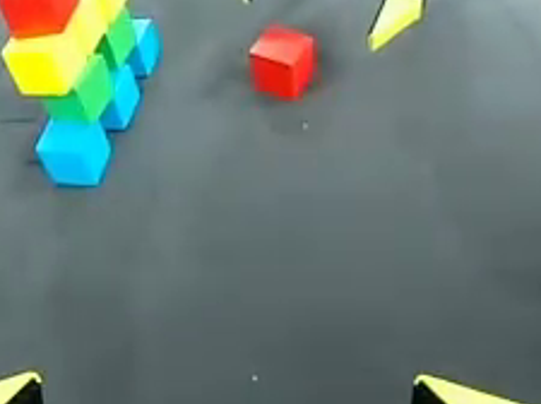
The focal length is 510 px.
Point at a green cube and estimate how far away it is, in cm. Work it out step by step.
Pixel: (87, 102)
Edge pixels: (60, 118), (108, 74)
Size in the image = √((108 - 60)² + (118 - 74)²) = 65 px
Real size ≈ 3.7 cm
Depth = focal length × real size / size in the image = 510 × 3.7 / 65 = 29.0 cm
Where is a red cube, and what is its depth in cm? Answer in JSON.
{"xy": [284, 54], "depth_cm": 29.7}
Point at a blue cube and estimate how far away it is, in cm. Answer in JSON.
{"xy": [70, 150], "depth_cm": 27.1}
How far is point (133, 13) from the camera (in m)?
0.397
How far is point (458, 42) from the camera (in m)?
0.335
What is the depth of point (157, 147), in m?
0.304
